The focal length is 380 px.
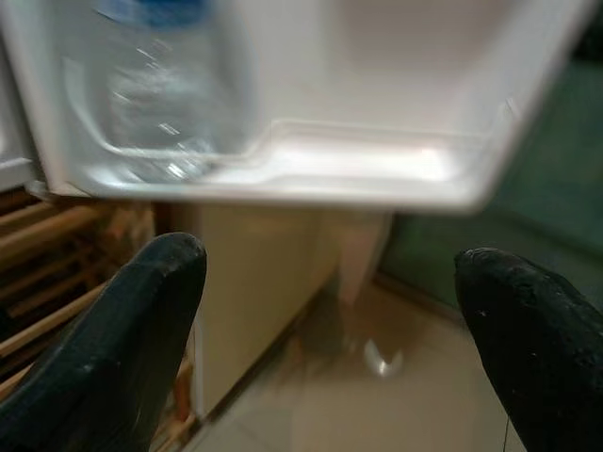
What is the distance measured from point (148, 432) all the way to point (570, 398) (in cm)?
7.3

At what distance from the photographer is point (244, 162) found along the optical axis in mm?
240

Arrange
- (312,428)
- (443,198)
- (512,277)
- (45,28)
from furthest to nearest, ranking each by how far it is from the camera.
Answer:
1. (312,428)
2. (443,198)
3. (45,28)
4. (512,277)

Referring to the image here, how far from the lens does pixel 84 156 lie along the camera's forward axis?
219 mm

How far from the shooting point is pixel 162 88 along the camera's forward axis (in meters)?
0.211

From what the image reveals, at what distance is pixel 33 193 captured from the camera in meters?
0.305

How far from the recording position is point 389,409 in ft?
2.750

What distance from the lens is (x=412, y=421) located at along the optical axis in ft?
2.716

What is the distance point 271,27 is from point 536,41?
0.153 metres

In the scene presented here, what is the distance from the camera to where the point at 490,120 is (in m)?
0.248

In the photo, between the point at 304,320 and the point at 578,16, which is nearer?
the point at 578,16

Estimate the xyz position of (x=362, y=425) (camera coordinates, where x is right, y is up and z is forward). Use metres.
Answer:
(0.130, -0.438, 0.818)

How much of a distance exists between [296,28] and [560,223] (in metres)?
0.879

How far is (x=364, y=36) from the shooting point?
0.230m

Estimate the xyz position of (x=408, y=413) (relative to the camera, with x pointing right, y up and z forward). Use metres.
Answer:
(0.234, -0.423, 0.836)

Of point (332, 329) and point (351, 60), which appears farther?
point (332, 329)

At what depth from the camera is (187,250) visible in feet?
0.270

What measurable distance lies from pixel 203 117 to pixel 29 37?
0.302ft

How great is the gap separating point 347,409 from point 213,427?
0.285 metres

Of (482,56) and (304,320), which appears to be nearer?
(482,56)

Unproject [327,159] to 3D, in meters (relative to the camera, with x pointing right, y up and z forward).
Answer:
(0.017, 0.042, 0.258)

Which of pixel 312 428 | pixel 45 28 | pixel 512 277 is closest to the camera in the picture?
pixel 512 277

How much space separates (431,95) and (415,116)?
1.7cm
